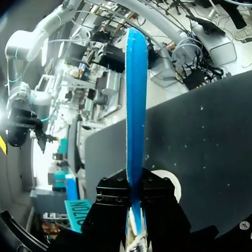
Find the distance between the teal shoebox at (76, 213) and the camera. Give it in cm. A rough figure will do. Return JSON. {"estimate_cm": 37}
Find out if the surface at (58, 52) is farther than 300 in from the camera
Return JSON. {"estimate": false}
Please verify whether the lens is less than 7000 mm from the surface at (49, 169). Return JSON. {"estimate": true}
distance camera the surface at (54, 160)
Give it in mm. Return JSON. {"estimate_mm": 3478}
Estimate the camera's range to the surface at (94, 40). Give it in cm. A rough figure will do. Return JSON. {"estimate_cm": 282}
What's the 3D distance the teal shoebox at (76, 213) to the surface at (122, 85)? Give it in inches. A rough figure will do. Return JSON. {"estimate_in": 78}
